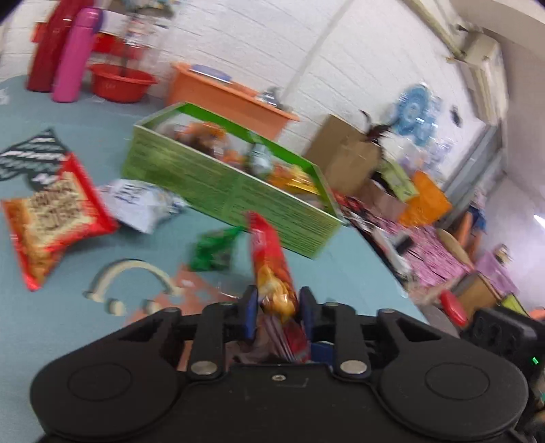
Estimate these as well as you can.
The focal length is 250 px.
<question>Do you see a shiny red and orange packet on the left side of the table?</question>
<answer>Yes, a shiny red and orange packet is lying on the left side of the table.</answer>
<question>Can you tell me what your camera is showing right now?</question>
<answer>A tilted view of a blue-grey tabletop with a long green box holding assorted items, some shiny packets and other clutter around it, and a black gripper in the foreground.</answer>
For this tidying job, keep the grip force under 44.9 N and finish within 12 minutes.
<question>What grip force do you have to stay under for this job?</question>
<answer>44.9 N</answer>
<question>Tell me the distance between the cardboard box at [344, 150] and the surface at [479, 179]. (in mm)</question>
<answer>2444</answer>
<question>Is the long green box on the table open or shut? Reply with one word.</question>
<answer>Open</answer>
